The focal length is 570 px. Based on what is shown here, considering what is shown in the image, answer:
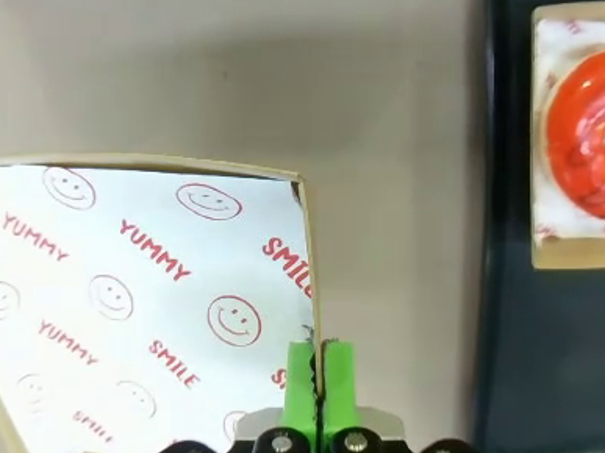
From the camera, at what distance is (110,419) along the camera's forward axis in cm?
18.3

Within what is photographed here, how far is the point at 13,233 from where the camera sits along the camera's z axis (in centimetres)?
16.1

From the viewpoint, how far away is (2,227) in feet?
0.528

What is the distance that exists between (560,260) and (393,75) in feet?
0.475

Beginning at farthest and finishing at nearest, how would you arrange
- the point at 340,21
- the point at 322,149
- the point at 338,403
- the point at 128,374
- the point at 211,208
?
the point at 322,149, the point at 340,21, the point at 128,374, the point at 211,208, the point at 338,403

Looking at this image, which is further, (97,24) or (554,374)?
(554,374)

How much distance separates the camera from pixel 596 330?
1.148ft

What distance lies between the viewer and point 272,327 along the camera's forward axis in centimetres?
15.8

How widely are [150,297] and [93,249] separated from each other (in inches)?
0.88

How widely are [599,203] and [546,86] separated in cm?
7.2

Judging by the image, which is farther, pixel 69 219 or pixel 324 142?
pixel 324 142

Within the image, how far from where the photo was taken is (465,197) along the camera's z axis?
0.336m

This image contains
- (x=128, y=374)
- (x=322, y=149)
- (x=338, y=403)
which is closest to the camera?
(x=338, y=403)

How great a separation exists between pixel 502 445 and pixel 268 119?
0.962 feet

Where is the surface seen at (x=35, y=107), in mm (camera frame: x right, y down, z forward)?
(-180, -80, 347)

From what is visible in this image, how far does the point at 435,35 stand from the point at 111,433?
0.261 m

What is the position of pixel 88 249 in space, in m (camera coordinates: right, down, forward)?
(-0.063, 0.007, 0.159)

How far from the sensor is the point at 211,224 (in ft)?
0.485

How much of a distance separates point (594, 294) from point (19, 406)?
338 millimetres

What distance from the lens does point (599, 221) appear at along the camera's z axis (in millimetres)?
308

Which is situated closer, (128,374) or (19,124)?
(128,374)

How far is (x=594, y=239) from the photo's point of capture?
12.31 inches

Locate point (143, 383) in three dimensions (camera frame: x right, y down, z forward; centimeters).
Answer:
(-5.2, 5.1, 17.4)
